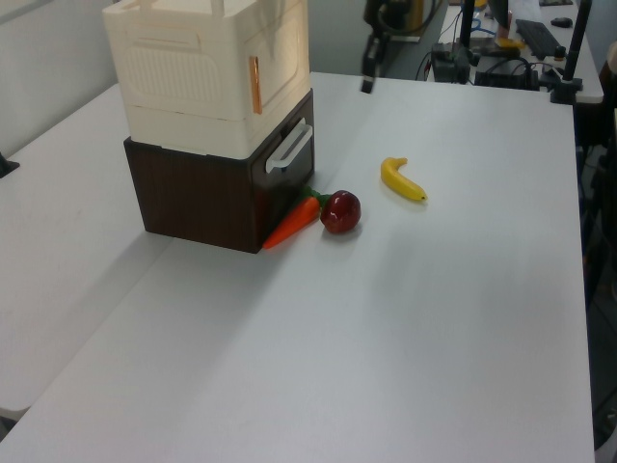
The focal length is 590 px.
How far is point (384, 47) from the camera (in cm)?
101.9
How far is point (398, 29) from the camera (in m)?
0.989
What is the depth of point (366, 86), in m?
1.078
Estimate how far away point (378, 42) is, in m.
0.996
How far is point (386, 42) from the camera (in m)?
1.013
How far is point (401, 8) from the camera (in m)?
0.962
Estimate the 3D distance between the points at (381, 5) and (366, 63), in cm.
9.7
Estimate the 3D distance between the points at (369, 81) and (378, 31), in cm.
10.4
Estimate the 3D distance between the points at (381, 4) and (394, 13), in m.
0.026
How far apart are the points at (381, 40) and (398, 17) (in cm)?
4.6
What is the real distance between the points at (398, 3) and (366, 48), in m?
0.095
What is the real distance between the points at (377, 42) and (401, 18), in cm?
5.4
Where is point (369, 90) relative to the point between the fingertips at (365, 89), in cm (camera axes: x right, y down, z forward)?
0.6, 0.4, -0.9
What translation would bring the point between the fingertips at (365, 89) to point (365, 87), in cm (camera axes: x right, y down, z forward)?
-0.2, 0.1, -1.7
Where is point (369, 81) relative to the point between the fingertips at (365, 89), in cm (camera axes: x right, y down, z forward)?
0.4, -0.8, -2.6
